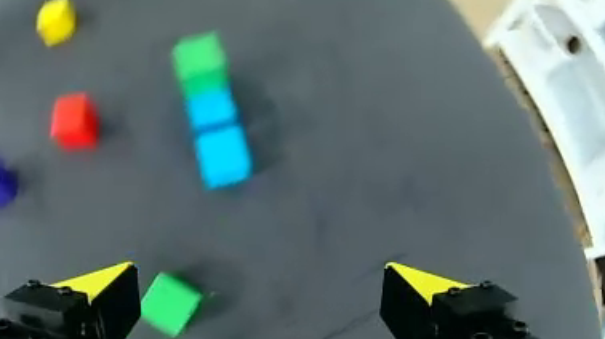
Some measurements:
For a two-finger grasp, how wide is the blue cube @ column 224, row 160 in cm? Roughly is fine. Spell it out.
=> Four centimetres.
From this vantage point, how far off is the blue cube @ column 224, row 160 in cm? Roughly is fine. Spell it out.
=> Twenty-three centimetres.
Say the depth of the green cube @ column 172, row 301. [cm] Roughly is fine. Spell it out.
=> Nineteen centimetres.
